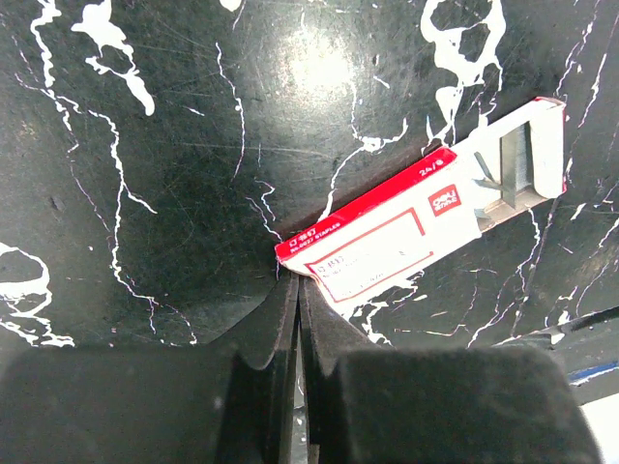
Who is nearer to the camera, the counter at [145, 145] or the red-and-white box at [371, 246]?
The counter sits closer.
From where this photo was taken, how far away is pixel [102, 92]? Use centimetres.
9.5 cm or so.
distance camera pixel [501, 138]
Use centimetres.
Estimated at 12.9 cm.
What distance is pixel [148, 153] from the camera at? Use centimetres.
10.7 cm from the camera.
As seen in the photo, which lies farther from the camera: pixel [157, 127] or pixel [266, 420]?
I think pixel [157, 127].
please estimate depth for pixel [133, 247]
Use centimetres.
I'd estimate 12.5 cm.
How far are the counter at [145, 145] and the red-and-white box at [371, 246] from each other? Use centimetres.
My estimate is 7.9 cm.
